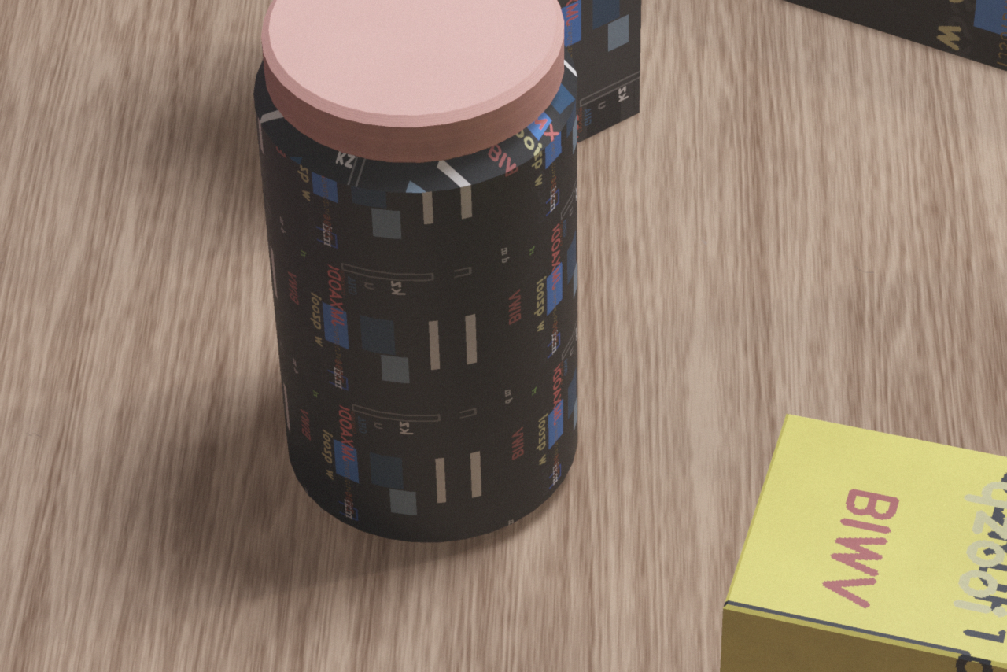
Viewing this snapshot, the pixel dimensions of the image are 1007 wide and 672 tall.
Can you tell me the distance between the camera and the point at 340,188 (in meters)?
0.745

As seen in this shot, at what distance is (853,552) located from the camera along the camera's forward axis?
70.0 cm

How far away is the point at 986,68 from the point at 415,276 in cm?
29.0

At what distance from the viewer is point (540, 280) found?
780 mm

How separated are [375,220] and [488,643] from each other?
0.129 metres

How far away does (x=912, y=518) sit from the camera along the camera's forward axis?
0.707m

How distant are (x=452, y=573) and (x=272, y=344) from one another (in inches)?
4.12

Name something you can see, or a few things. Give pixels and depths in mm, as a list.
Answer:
- jar (422, 256): 756 mm

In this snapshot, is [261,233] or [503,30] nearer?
[503,30]

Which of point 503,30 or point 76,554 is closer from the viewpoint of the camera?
point 503,30

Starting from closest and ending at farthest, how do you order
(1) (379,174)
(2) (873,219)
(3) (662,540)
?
(1) (379,174), (3) (662,540), (2) (873,219)

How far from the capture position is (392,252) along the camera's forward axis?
755mm

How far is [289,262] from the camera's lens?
0.780 metres

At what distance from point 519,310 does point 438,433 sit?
1.68 inches

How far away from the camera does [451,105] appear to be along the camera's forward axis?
73.3 cm

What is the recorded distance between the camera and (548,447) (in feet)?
2.709

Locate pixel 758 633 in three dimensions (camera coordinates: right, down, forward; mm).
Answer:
(58, 67, 692)

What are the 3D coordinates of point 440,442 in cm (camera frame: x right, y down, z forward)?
(-1.7, 2.8, 80.2)
